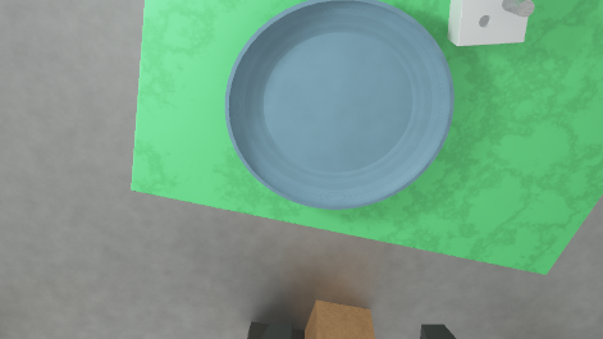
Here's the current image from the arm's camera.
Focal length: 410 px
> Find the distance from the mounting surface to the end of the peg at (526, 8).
~3.2 centimeters
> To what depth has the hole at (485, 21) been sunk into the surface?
~0.6 centimeters
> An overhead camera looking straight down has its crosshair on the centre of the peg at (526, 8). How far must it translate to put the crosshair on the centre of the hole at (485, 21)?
~2.5 centimeters
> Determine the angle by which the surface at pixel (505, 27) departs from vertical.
~90°
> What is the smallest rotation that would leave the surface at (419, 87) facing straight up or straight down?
~22°
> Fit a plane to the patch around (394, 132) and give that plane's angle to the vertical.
~90°
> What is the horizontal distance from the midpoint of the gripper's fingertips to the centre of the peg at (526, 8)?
~17.8 centimeters
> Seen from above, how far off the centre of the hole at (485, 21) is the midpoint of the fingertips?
~15.5 centimeters
